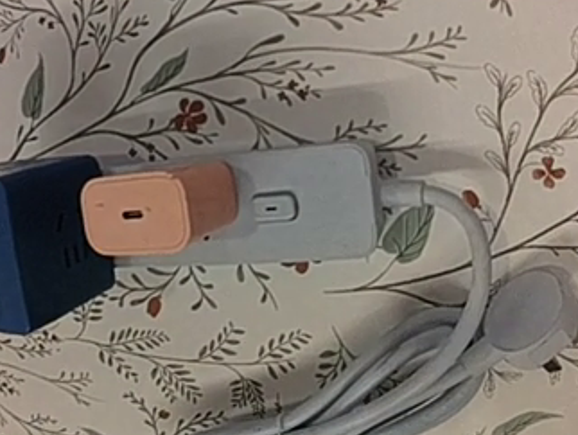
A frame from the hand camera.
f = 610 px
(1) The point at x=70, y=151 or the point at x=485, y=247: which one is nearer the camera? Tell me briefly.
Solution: I'd say the point at x=485, y=247.
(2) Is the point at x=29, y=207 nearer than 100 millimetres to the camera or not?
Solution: No.
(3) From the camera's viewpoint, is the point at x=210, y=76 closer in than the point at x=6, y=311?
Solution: No.
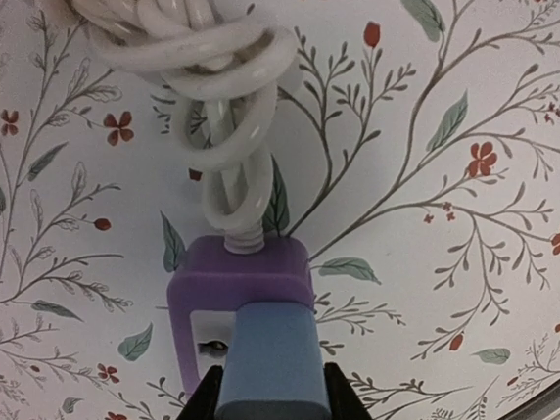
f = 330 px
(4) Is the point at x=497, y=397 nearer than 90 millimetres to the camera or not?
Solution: No.
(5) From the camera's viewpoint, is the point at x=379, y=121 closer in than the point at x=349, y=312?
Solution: Yes.
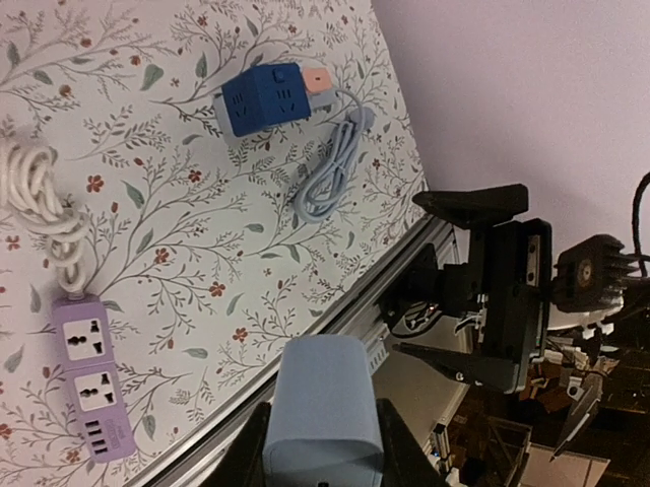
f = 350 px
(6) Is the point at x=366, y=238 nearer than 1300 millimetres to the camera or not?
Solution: Yes.
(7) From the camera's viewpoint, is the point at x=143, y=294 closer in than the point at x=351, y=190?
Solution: Yes.
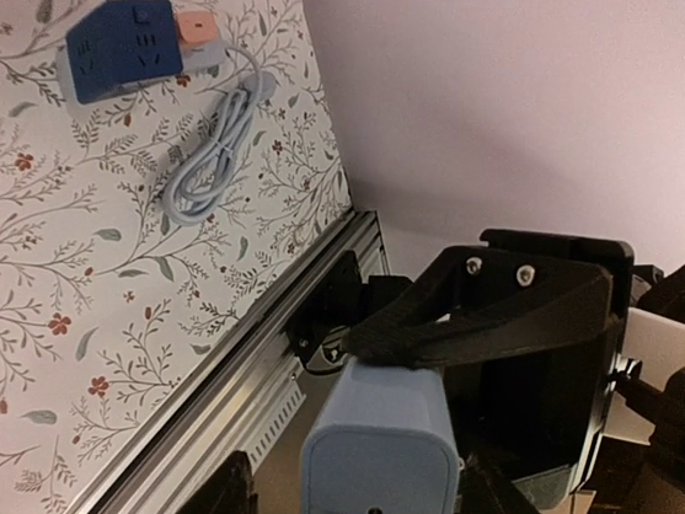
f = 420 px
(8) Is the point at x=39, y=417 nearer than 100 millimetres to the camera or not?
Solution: No.
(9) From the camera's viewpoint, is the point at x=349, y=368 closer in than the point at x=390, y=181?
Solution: Yes.
